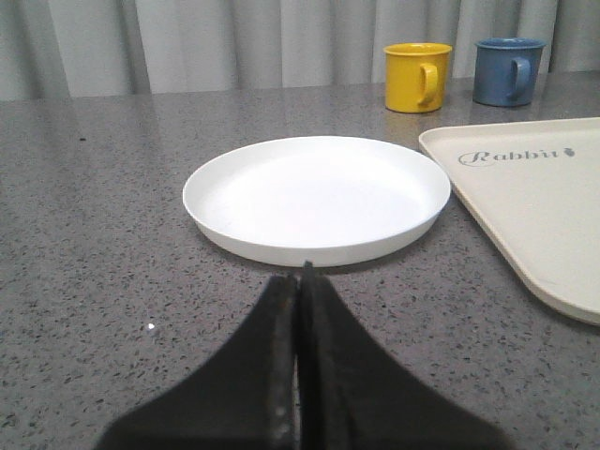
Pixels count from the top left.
Of the white plate near (318,197) and the spot at pixel (209,377), which is a longer way from the camera? The white plate near (318,197), by depth.
Of the spot at pixel (388,181) and the spot at pixel (142,336), which is a longer way from the camera? The spot at pixel (388,181), by depth.
Of the spot at pixel (183,80) and the spot at pixel (44,323), which is a longer way from the camera? The spot at pixel (183,80), by depth.
Of the spot at pixel (332,252) and the spot at pixel (333,40), which is a longer way from the camera? The spot at pixel (333,40), by depth.
Compute the norm of the vector from the spot at pixel (388,181) to the white plate near (318,197). [cm] About 6.1 centimetres apart.
Any idea how far the spot at pixel (183,80) is from the spot at pixel (333,40), in cm? Estimated: 23.5 centimetres.
